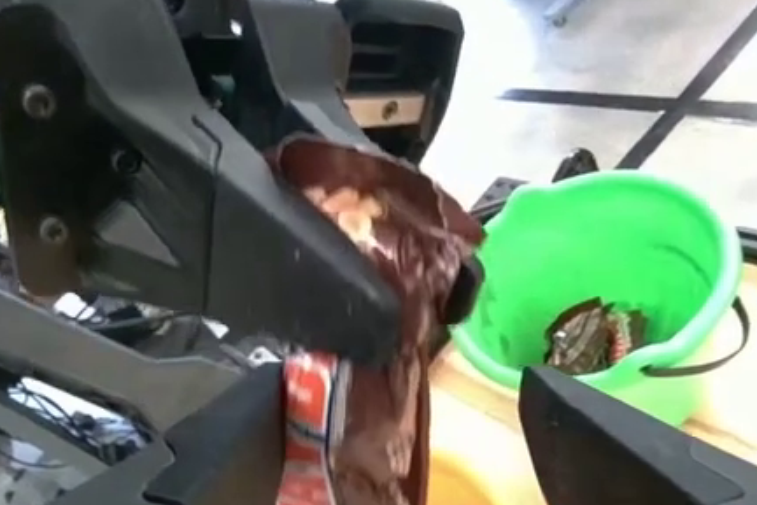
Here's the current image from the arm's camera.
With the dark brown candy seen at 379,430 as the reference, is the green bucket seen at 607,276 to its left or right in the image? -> Right.
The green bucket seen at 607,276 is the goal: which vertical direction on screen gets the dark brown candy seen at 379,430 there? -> Up.
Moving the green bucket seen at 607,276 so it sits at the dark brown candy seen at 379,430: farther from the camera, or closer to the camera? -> Closer.
